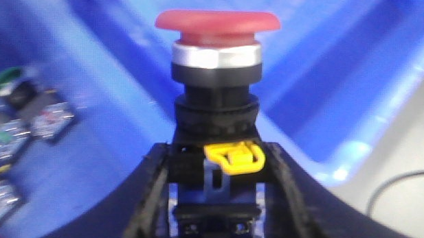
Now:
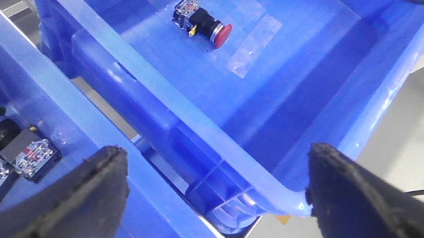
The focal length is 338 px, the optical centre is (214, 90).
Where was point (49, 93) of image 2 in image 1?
[74, 55]
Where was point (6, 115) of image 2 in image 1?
[23, 77]
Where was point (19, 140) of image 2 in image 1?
[37, 102]
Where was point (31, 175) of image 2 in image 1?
[47, 137]
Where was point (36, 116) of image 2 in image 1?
[54, 79]
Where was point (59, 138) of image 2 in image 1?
[76, 101]
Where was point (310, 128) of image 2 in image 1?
[326, 106]
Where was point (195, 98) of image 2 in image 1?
hidden
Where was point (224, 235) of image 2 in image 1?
hidden
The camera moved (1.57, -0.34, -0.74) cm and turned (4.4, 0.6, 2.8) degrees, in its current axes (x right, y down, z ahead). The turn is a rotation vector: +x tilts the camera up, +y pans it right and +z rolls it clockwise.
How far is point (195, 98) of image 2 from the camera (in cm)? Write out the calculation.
In image 1: hidden, so can't triangulate
Depth ≈ 43.5 cm
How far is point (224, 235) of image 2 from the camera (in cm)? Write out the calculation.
In image 1: hidden, so can't triangulate
Depth ≈ 36.8 cm
